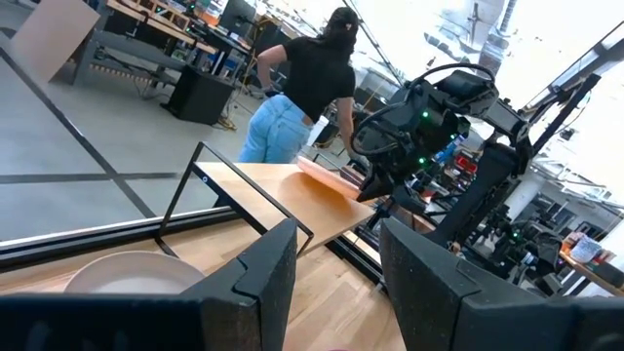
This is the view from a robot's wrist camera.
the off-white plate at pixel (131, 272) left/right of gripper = left
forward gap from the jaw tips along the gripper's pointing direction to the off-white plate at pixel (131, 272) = 0.24 meters
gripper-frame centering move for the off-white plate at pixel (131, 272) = 0.25 meters to the left, 0.20 meters down
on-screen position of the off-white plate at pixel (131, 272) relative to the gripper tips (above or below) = below
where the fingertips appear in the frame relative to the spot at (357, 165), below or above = below
